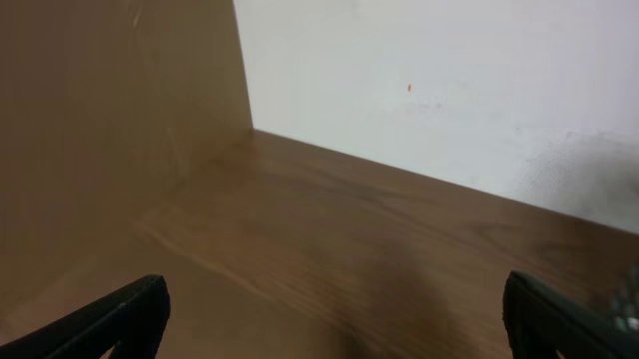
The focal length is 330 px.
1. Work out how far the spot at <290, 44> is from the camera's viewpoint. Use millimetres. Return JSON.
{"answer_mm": 612}
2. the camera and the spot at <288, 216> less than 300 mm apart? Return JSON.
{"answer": false}
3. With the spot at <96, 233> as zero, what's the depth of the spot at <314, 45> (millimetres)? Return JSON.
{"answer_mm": 87}
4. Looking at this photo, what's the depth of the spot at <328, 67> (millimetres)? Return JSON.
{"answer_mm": 600}
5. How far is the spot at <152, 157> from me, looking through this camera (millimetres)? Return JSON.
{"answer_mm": 552}
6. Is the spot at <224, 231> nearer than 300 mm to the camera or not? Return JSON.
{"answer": false}
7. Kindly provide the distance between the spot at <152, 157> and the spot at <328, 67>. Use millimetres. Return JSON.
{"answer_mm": 351}
